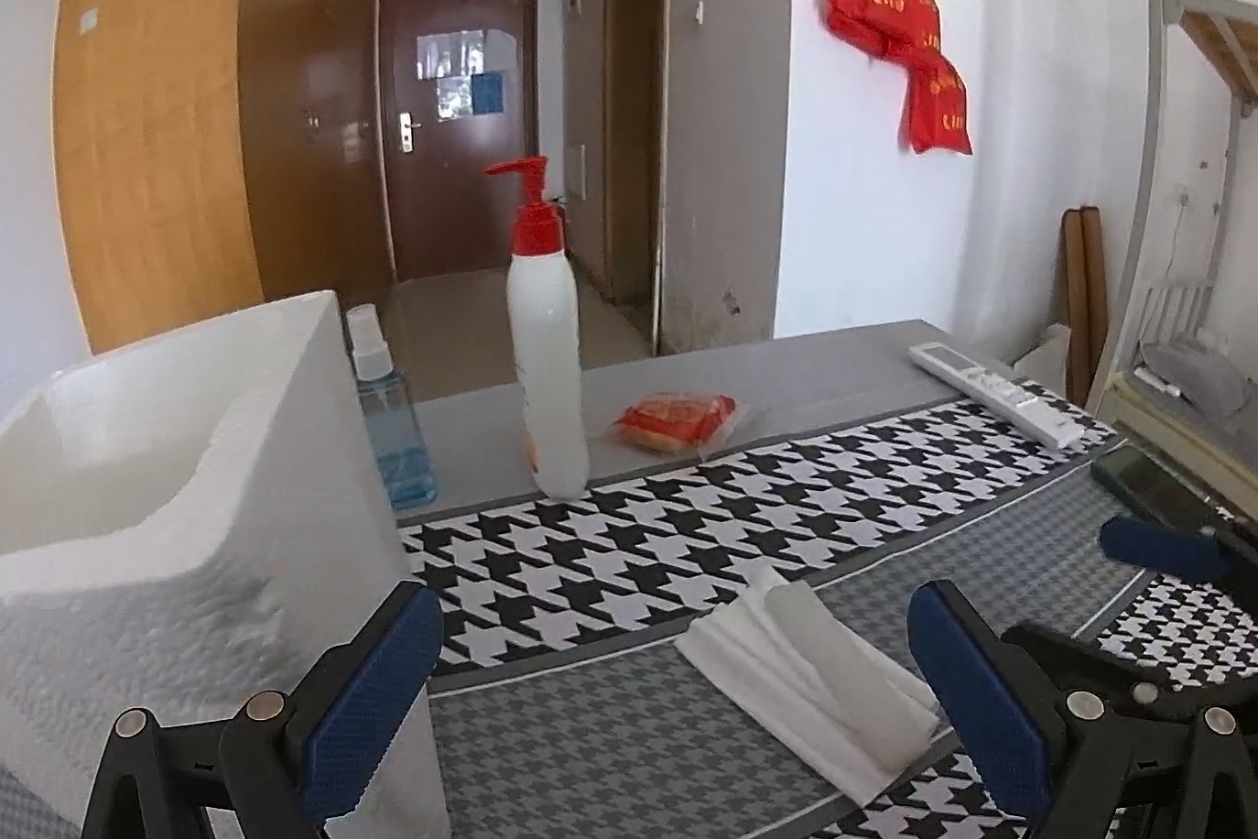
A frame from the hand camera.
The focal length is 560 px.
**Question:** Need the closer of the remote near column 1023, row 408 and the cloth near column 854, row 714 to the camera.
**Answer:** the cloth

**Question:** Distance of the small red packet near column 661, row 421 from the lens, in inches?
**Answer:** 15.2 inches

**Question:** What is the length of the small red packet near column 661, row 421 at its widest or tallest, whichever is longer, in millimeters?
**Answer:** 83 millimeters

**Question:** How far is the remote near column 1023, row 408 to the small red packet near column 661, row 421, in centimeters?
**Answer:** 30.6 centimeters

